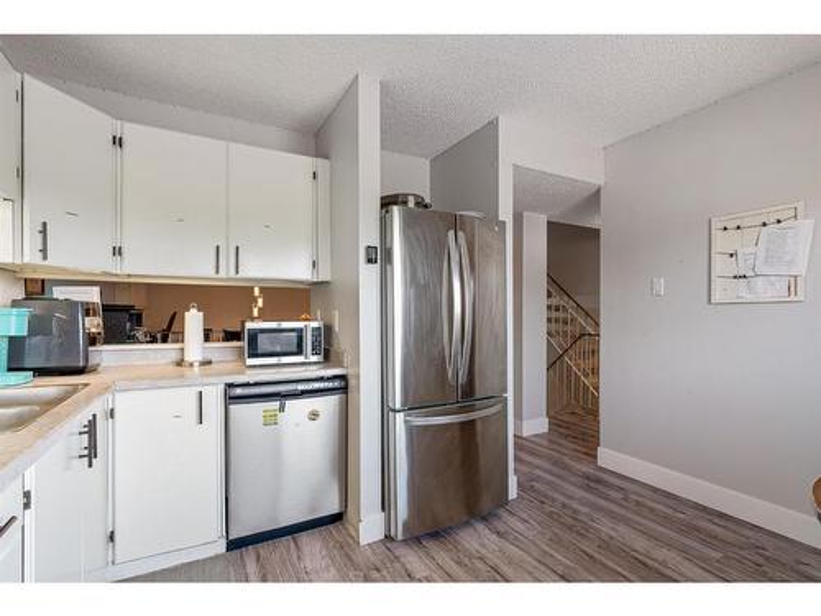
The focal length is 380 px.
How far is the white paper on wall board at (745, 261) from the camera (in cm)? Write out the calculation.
Endpoints: (745, 247), (745, 276)
Real size ≈ 16.7 cm
Apparent size = 276 − 247 = 29 px
Distance from the camera = focal length × real size / apparent size = 380 × 16.7 / 29 = 218.8 cm
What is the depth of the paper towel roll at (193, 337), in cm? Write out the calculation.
Endpoints: (193, 303), (193, 364)
Real size ≈ 36.0 cm
Apparent size = 364 − 303 = 61 px
Distance from the camera = focal length × real size / apparent size = 380 × 36.0 / 61 = 224.3 cm
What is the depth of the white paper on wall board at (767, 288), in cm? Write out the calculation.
Endpoints: (738, 288), (789, 288)
Real size ≈ 28.8 cm
Apparent size = 789 − 738 = 51 px
Distance from the camera = focal length × real size / apparent size = 380 × 28.8 / 51 = 214.6 cm
